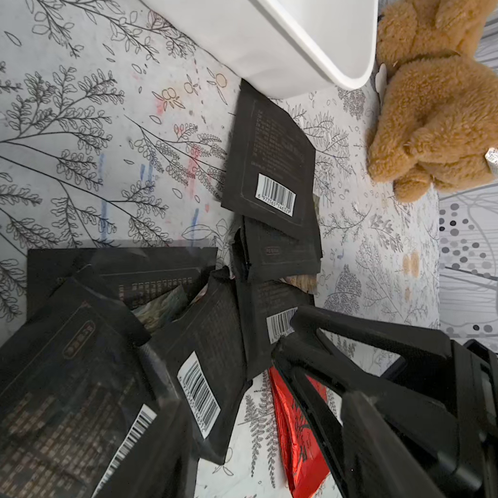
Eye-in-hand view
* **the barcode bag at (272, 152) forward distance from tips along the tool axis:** 0.16 m
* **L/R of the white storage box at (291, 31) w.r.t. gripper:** right
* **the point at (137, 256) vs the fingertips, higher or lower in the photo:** higher
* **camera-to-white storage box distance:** 0.15 m
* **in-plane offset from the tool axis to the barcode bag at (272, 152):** 0.01 m to the right / 0.03 m up
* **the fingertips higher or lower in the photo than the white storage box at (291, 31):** lower
